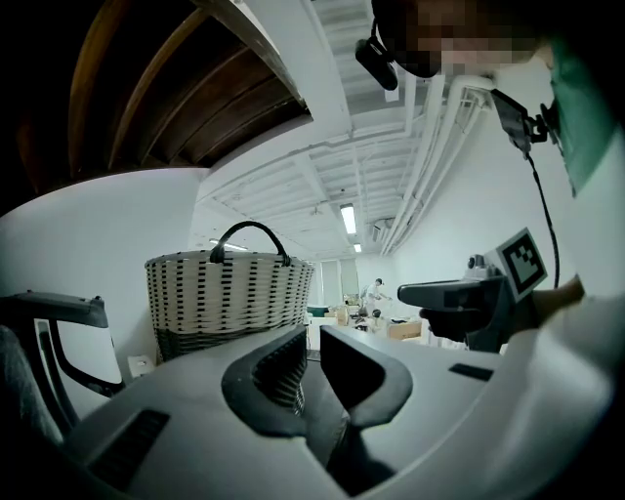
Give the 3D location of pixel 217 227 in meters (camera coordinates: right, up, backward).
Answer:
(-2.240, 0.577, -3.114)

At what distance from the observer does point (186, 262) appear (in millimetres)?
197

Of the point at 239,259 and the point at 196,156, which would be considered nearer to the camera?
the point at 239,259

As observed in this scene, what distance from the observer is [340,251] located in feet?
16.225

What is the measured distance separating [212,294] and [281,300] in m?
0.126

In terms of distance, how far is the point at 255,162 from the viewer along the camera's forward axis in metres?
1.319

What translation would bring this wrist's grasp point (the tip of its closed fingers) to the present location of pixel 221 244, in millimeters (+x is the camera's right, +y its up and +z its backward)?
(-157, 65, -110)

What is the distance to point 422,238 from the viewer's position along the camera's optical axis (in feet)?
8.243

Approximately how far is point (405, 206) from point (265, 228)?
236.8 cm

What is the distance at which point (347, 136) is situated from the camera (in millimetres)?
1063

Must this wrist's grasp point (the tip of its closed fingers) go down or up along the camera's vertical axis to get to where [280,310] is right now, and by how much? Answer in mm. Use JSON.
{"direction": "down", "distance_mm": 61}

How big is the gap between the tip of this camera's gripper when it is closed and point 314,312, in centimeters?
514.2

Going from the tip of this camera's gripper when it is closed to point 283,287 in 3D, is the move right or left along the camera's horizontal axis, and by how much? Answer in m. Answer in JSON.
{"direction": "left", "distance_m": 0.064}

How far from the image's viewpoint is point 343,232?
3479 mm

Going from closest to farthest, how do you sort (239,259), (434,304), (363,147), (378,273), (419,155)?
(434,304) < (239,259) < (419,155) < (363,147) < (378,273)

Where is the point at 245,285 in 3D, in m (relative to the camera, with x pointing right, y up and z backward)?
(-0.114, -0.059, -0.236)

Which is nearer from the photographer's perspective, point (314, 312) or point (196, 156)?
point (196, 156)

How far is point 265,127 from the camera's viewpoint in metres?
1.108

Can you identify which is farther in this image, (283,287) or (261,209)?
(261,209)

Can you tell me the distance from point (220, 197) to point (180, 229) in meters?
1.262

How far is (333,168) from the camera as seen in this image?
176.6 centimetres

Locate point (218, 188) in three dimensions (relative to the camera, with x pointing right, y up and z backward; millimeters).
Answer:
(-1216, 812, -1640)

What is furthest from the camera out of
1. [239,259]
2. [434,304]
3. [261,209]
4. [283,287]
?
[261,209]

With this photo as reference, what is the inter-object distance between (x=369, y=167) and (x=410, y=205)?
0.927 meters

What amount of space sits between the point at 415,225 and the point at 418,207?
57.9 centimetres

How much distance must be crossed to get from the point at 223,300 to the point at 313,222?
314.5cm

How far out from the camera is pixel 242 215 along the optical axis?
2846 millimetres
